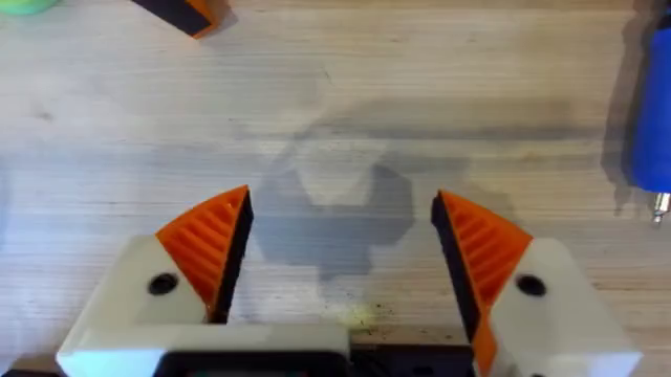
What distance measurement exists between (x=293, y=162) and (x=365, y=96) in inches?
2.76

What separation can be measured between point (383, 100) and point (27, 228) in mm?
282

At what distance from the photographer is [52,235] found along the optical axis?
0.288m

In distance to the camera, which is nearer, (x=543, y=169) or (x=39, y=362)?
(x=543, y=169)

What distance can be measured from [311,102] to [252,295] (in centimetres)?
15.3

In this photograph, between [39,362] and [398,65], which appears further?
[39,362]

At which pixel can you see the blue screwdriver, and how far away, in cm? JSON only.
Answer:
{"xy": [653, 105], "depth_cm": 24.4}

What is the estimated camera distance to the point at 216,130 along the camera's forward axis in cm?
27.6

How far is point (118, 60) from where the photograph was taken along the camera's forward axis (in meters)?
0.270

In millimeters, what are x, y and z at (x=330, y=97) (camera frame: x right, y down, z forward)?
(-7, -61, 272)

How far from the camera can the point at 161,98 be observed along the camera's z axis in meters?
0.274

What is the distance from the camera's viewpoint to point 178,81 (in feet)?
0.892

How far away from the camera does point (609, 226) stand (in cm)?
28.2

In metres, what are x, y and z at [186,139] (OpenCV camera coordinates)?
(-0.111, -0.031, 0.277)

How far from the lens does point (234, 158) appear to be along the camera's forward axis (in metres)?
0.279

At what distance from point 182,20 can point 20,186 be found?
0.593ft

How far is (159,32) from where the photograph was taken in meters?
0.268

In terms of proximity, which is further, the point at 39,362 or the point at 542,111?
the point at 39,362
